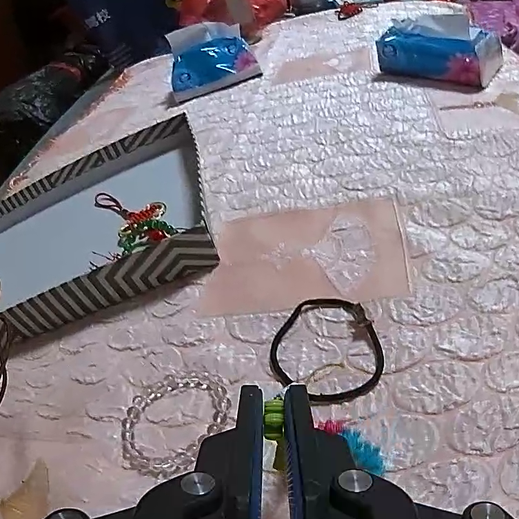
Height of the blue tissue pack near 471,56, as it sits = 2.1 in.
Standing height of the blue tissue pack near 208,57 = 3.5 in.
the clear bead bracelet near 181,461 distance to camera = 8.3 in.
